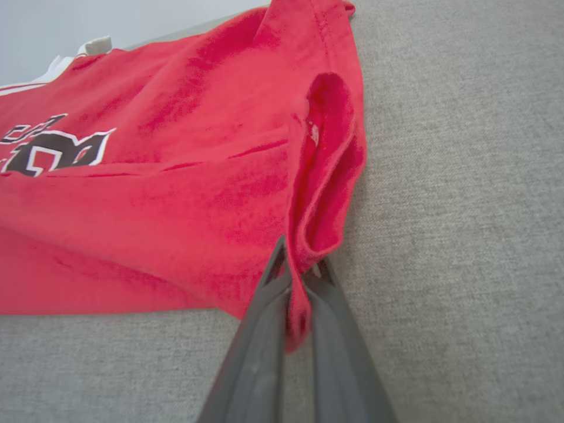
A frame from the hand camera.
Prompt: Report the depth value at the surface at (529, 96). Reply in plain English.
Response: Relative to the camera, the surface at (529, 96) sits at a depth of 12.6 centimeters.

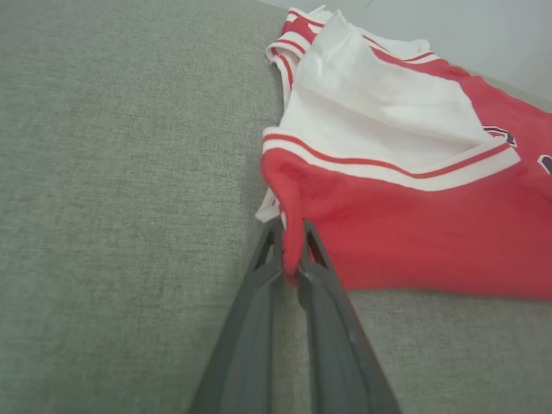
Prompt: Report the depth value at the surface at (26, 129). Reply in plain English.
Response: Relative to the camera, the surface at (26, 129) sits at a depth of 11.4 centimeters.

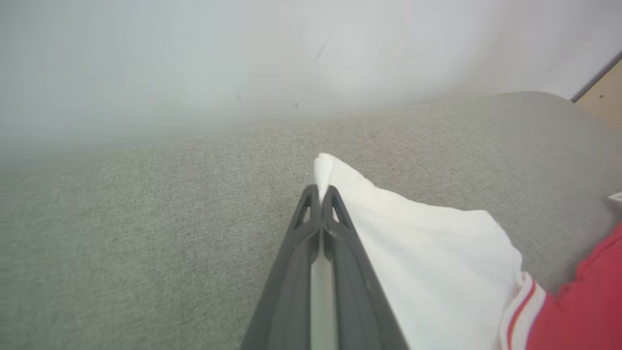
Prompt: Report the depth value at the surface at (62, 52). Reply in plain English.
Response: Relative to the camera, the surface at (62, 52) sits at a depth of 22.3 centimeters.

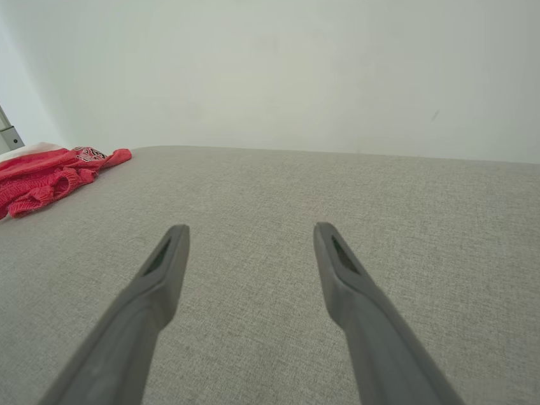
Prompt: Report the depth value at the surface at (91, 347). Reply in plain English.
Response: Relative to the camera, the surface at (91, 347) sits at a depth of 6.1 centimeters.

